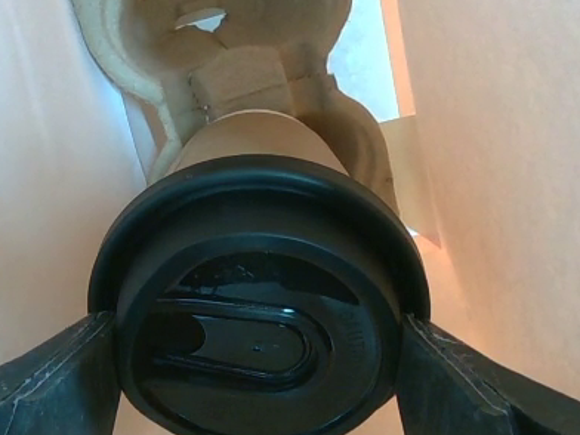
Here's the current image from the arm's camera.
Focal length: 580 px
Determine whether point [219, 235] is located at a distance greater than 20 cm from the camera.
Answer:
no
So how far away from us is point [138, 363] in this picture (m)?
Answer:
0.132 m
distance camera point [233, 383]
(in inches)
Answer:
5.4 in
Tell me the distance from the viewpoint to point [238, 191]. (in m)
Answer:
0.129 m
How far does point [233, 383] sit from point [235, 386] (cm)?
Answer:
0.1 cm
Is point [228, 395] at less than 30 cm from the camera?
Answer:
yes
